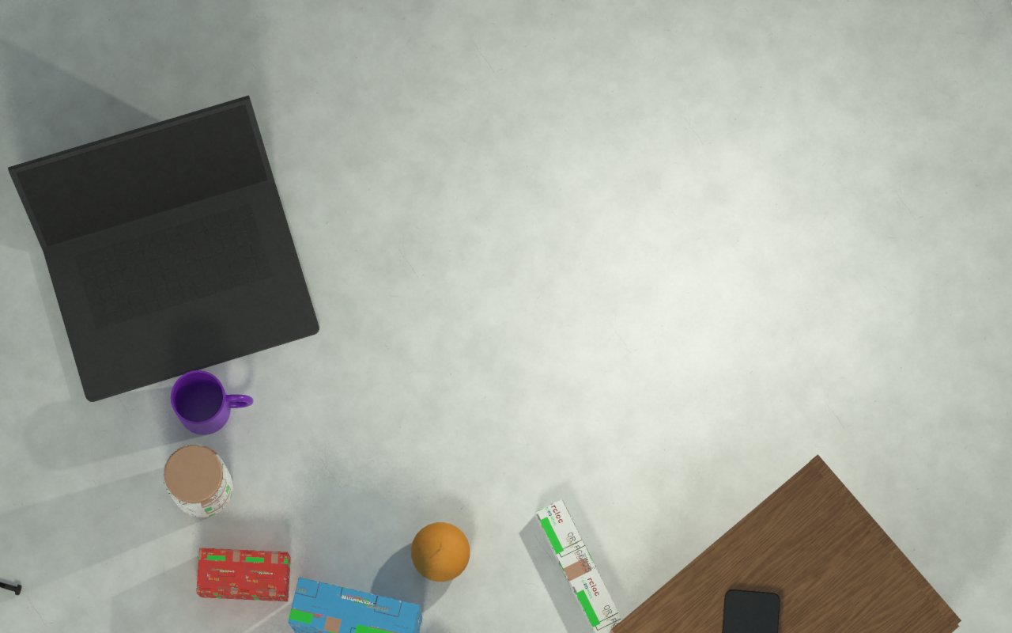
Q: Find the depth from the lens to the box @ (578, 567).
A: 4.57 meters.
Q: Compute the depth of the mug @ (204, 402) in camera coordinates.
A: 4.65 meters.
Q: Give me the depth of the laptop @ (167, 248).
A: 4.68 meters.
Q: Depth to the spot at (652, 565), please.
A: 4.61 meters.
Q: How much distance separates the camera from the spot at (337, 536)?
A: 4.62 meters.
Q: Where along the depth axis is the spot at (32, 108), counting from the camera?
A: 4.73 meters.
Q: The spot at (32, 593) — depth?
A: 4.60 meters.
